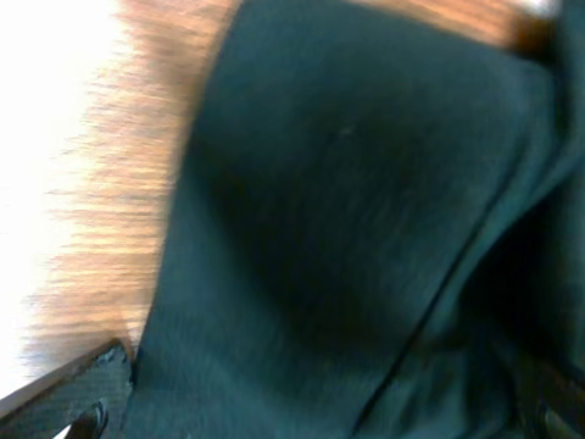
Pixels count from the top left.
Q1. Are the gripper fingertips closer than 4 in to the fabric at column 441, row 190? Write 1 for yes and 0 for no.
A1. 1

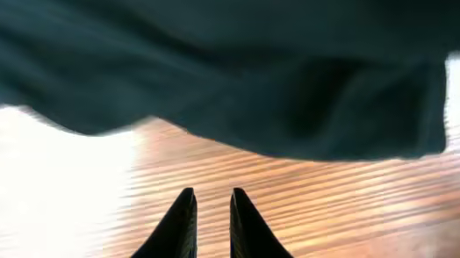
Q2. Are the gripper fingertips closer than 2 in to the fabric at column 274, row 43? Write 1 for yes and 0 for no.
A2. 0

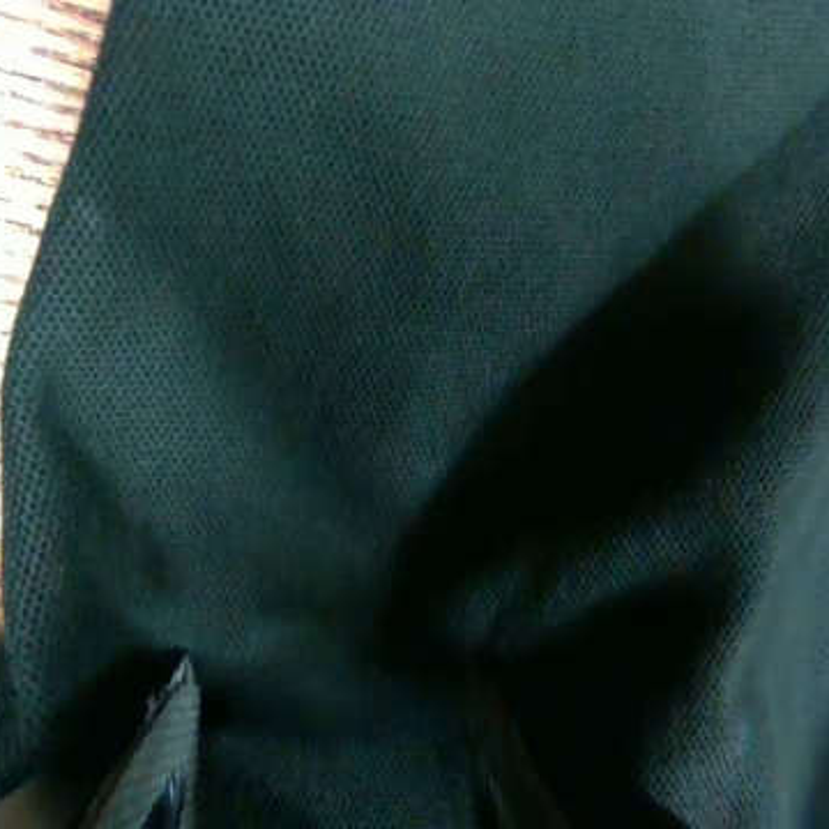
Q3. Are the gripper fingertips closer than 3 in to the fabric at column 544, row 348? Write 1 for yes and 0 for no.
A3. 1

